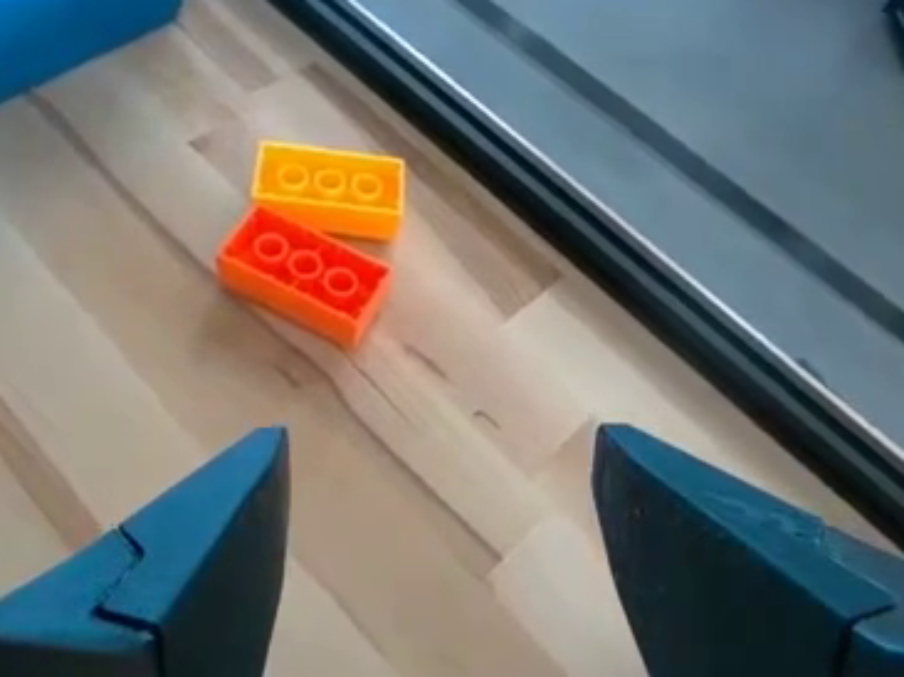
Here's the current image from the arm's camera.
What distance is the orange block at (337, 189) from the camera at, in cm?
34.8 cm

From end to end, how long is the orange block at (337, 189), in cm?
6.5 cm

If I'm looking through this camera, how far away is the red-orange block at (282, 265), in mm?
328 mm

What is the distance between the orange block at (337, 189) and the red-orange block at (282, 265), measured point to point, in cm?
4.5 cm

